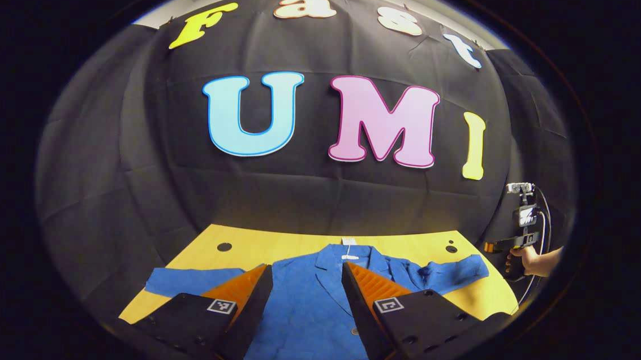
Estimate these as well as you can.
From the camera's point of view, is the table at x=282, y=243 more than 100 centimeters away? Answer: no
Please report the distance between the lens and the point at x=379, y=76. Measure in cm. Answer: It's about 43.3 centimeters away.
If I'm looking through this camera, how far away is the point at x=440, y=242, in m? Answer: Depth: 0.540 meters.
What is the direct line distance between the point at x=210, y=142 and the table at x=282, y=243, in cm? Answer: Best guess: 47.1 centimeters.
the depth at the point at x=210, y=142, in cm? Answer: Close to 52.3 centimeters.
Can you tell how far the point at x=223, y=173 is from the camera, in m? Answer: Around 0.563 meters.
